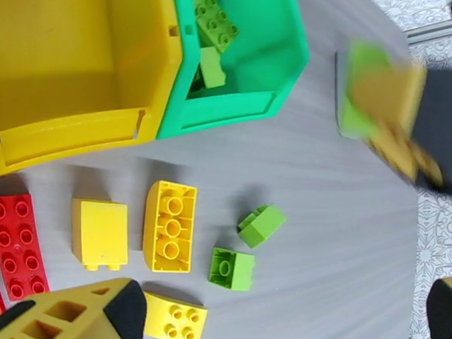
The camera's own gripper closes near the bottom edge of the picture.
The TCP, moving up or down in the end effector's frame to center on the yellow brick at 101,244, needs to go 4.9 centimetres down.
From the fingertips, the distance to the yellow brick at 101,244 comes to 13.7 centimetres.
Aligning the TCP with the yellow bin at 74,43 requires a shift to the left.
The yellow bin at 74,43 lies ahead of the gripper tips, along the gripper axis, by 14.6 centimetres.
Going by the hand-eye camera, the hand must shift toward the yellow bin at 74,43 up.
